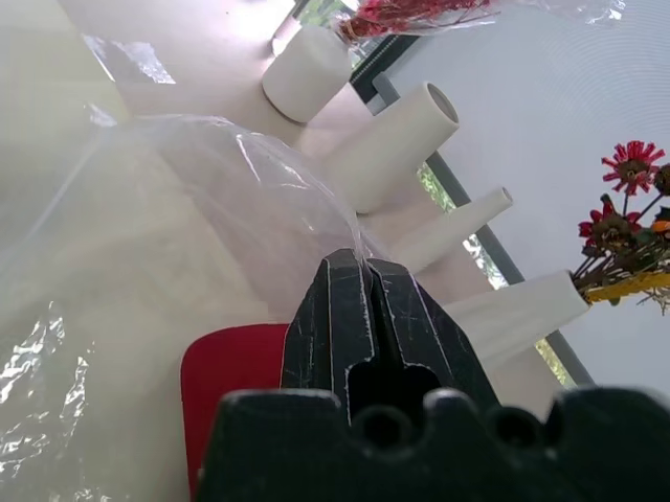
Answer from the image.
The estimated depth of the spot at (324, 84) from the camera is 0.383 m.
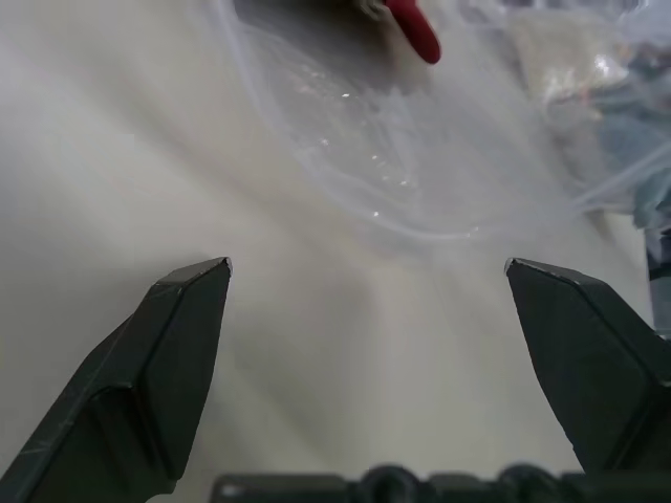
The estimated depth of the spot at (169, 141) from the camera is 0.114 m.
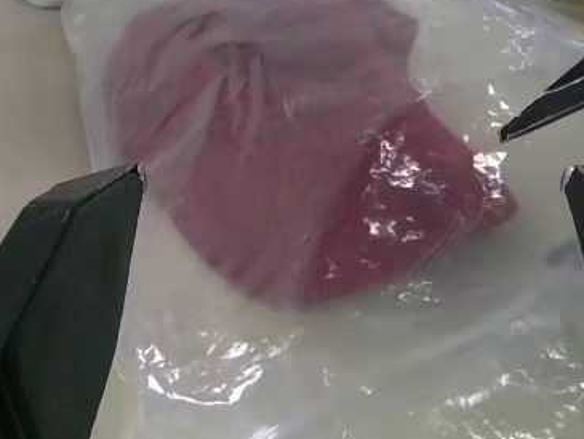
The estimated depth of the cap at pixel (272, 156) from the camera is 0.245 m.
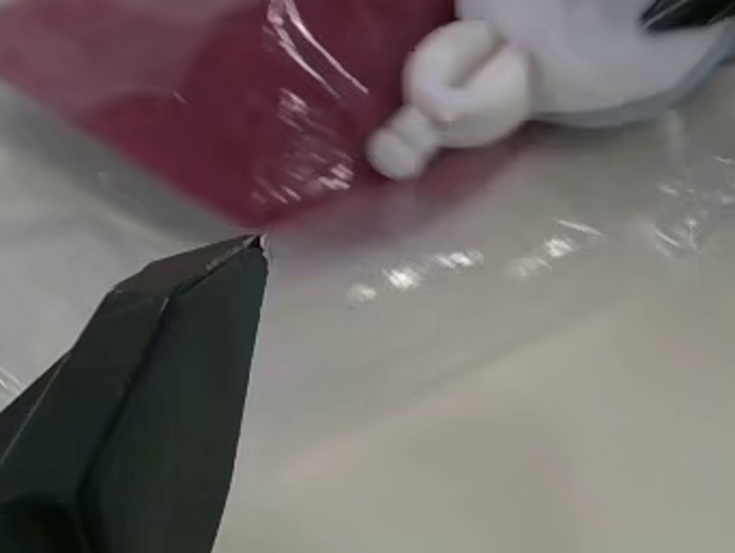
The estimated depth of the spot at (465, 416) from the camera is 0.180 m.
